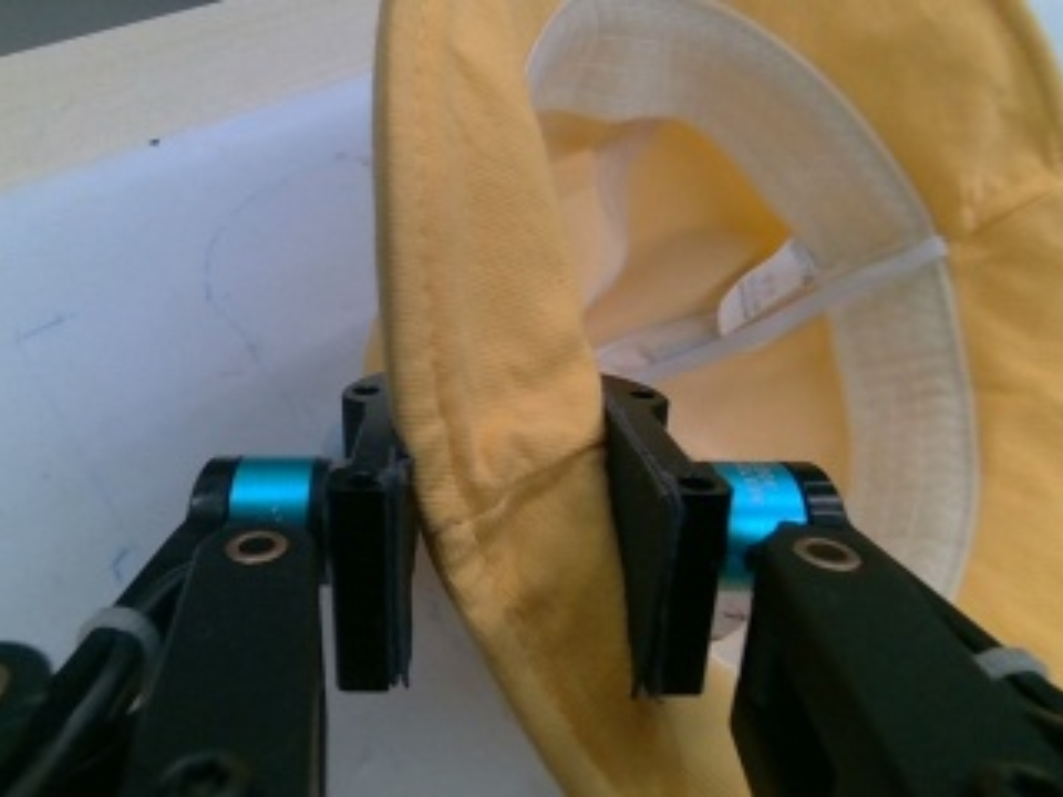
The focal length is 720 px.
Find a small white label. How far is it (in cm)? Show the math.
Pixel: (788, 273)
Opposite edges: (719, 325), (808, 256)
Apparent size = sqrt((808 - 719)^2 + (325 - 256)^2) = 113 px
Real size ≈ 3.0 cm
Depth = focal length * real size / apparent size = 720 * 3.0 / 113 = 19.1 cm
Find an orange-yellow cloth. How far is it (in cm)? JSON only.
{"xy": [938, 68], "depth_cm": 17.3}
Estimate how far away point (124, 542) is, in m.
0.177
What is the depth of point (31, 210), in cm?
20.9
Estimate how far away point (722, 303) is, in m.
0.213
